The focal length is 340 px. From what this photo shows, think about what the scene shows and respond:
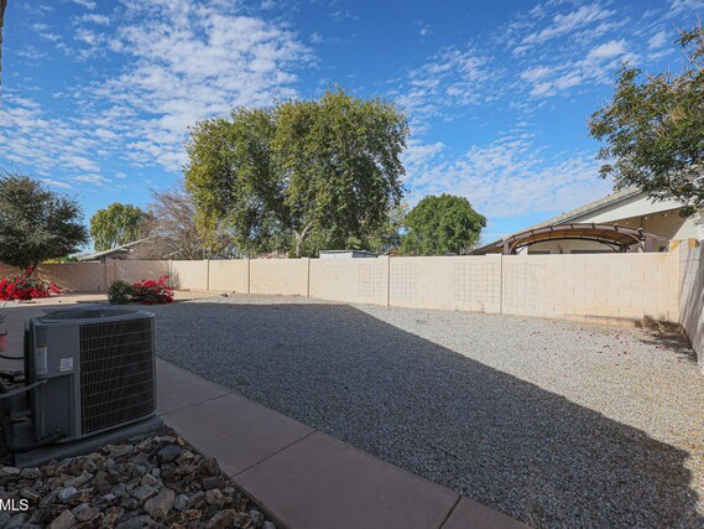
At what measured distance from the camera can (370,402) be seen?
11.2 ft

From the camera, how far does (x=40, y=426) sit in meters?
1.93

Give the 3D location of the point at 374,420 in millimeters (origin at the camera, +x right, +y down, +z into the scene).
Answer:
(186, 1376, 2983)

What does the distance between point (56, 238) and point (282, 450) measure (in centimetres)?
1809

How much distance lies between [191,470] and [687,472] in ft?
10.9

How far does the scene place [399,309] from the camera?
36.0 feet

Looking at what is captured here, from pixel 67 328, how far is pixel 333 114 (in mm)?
16593

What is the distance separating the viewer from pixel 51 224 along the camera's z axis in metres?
14.9

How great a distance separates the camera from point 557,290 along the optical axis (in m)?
8.93

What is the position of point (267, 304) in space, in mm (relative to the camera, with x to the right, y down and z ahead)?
(-3059, 1407, 11894)

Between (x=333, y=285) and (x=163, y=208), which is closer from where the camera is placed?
(x=333, y=285)

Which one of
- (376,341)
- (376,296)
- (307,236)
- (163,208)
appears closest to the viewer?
(376,341)

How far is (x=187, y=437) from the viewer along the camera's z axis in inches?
93.5

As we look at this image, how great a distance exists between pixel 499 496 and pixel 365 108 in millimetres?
17179

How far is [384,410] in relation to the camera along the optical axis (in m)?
3.21

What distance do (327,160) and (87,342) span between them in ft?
53.0

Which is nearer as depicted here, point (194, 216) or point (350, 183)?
point (350, 183)

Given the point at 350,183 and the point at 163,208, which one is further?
the point at 163,208

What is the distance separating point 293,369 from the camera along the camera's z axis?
14.3ft

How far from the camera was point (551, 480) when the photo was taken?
7.40 feet

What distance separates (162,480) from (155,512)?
0.26m

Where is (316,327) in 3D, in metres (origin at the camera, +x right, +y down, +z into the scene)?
(-0.83, 1.41, 7.48)

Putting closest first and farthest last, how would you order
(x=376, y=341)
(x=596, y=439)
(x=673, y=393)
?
(x=596, y=439)
(x=673, y=393)
(x=376, y=341)
